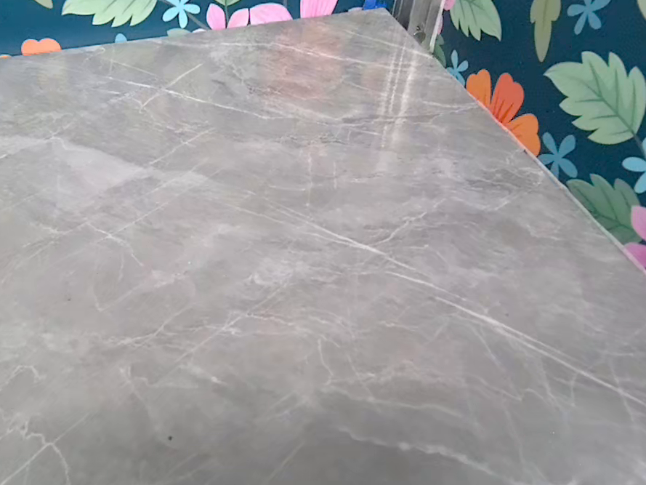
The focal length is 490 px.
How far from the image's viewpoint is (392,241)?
26.7 centimetres

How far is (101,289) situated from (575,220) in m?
0.26

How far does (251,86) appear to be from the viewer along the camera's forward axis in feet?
1.17

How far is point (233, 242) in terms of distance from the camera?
0.25 metres

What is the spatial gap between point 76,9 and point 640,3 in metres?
0.37

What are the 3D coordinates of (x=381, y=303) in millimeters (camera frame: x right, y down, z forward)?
(25, 27, 238)

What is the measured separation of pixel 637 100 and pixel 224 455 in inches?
11.62

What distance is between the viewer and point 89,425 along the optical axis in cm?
17.6

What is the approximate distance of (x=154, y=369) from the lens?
19.7 cm

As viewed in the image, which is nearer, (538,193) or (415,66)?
(538,193)

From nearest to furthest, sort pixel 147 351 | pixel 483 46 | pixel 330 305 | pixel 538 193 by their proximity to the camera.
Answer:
pixel 147 351 < pixel 330 305 < pixel 538 193 < pixel 483 46

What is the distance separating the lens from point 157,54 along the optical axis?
0.38 metres

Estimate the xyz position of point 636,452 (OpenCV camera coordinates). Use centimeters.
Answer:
(11.4, 7.4, 21.0)

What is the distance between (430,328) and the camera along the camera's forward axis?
0.23 metres

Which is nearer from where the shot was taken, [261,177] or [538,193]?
[261,177]

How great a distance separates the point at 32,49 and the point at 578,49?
39.3cm

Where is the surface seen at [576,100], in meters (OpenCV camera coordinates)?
(0.156, -0.084, 0.356)

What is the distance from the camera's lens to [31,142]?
0.928 ft

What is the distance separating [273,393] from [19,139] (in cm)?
22.9

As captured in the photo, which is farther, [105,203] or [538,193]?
[538,193]

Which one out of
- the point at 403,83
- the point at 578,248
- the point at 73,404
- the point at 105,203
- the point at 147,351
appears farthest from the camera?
the point at 403,83

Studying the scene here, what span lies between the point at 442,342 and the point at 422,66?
0.796 feet

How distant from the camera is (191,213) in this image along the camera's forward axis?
260 mm
